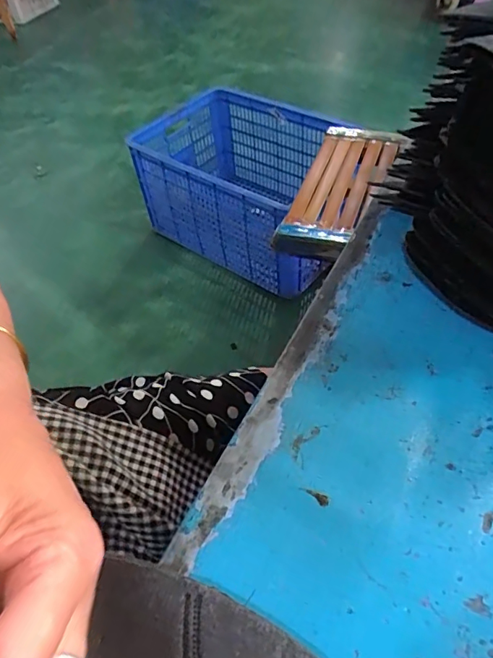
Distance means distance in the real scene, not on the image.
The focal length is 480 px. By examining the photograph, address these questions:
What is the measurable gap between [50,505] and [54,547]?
1.6 centimetres

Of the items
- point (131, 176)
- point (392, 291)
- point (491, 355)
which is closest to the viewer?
point (491, 355)

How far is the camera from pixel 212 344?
1234mm

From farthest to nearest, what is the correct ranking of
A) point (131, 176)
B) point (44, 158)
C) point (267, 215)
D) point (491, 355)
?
point (44, 158)
point (131, 176)
point (267, 215)
point (491, 355)

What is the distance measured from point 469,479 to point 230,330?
1026 mm

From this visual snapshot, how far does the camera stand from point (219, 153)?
1577 mm

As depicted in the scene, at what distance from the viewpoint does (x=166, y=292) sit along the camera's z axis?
1.332m

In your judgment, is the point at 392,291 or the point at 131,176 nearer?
the point at 392,291

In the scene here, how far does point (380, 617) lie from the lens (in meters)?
0.201

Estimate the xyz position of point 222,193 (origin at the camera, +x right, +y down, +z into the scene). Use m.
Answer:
(-0.060, -0.334, 1.179)

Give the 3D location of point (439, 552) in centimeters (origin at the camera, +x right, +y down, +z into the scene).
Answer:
(8.7, 10.1, 21.5)

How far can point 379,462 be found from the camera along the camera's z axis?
0.244 m

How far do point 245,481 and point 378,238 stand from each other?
20.1 cm

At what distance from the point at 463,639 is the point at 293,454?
0.104 meters

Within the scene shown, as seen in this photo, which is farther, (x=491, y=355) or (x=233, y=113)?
(x=233, y=113)

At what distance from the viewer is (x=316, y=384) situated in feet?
0.907

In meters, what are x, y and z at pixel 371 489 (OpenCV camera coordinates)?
(0.062, 0.079, 0.236)

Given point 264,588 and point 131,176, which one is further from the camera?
point 131,176

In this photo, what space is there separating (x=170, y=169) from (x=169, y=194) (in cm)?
8.7

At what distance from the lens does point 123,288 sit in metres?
1.342

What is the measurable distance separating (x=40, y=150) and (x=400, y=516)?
2.040 meters

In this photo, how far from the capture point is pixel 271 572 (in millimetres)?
215

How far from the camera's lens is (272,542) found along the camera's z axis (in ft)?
0.732
